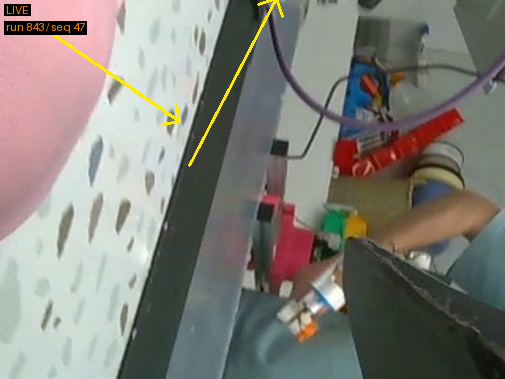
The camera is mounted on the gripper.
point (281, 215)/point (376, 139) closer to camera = point (281, 215)
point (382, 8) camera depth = 2.91 m
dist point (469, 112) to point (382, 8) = 0.65 m
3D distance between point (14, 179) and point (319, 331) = 0.99 m
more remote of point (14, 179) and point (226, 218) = point (226, 218)
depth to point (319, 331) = 1.07 m
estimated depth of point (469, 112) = 3.03 m
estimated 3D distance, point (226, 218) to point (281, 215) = 0.53 m
